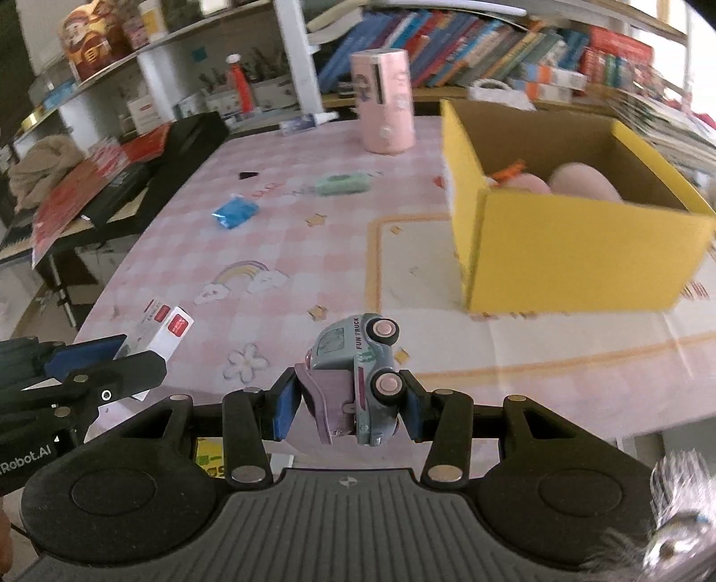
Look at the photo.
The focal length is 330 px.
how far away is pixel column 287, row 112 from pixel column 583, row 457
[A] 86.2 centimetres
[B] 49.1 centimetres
[A] 86.2 centimetres
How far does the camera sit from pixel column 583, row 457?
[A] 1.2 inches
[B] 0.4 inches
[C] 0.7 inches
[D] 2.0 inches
[D] 2.0 inches
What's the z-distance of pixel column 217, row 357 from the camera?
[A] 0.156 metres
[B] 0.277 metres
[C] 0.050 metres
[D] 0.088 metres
[B] 0.277 metres
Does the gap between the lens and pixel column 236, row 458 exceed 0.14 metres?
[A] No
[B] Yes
[A] No
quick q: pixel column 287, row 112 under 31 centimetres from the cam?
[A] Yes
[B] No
[B] No
